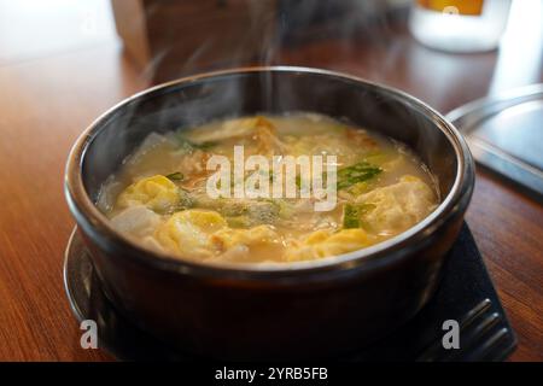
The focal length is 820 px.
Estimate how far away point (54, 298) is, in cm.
39.7
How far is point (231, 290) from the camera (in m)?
0.31
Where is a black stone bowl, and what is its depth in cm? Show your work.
Pixel: (272, 291)
Endpoints: (80, 226), (460, 226)
Size in pixels = 460 - 80 = 380 px
Physical size ≈ 15.6 cm
Depth = focal length · physical size / size in pixels = 820 · 15.6 / 380 = 33.7 cm
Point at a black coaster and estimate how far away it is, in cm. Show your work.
Pixel: (401, 344)
Endpoints: (71, 308), (506, 319)
Size in pixels = √((506 - 71)² + (319 - 308)²) = 435 px
Physical size ≈ 19.0 cm
Depth = focal length · physical size / size in pixels = 820 · 19.0 / 435 = 35.8 cm
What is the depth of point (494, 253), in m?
0.42
